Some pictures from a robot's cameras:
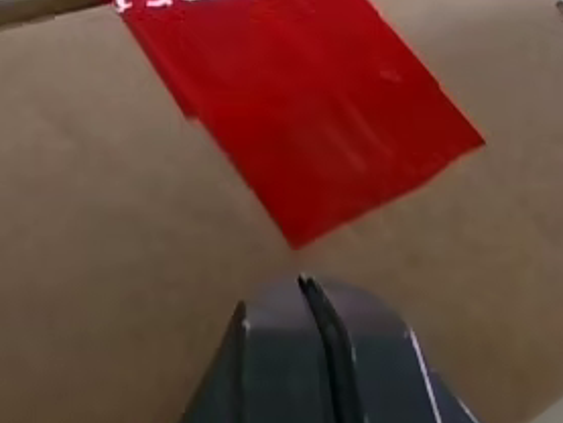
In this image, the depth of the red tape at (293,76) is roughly 0.136 m.
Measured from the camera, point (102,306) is 0.098 m away.
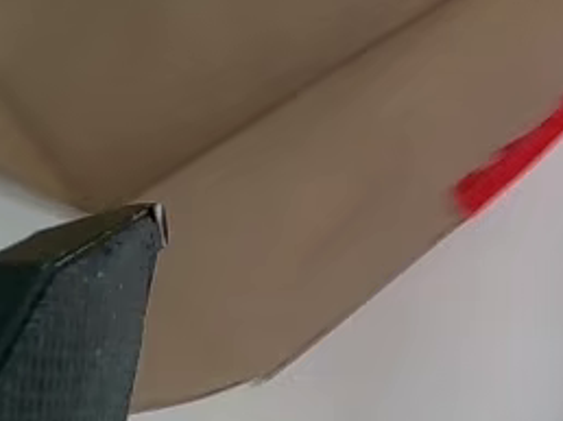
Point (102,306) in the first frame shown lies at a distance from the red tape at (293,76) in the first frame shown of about 0.056 m.
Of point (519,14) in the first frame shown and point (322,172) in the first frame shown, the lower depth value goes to point (322,172) in the first frame shown.
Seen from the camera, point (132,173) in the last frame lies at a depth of 0.208 m.
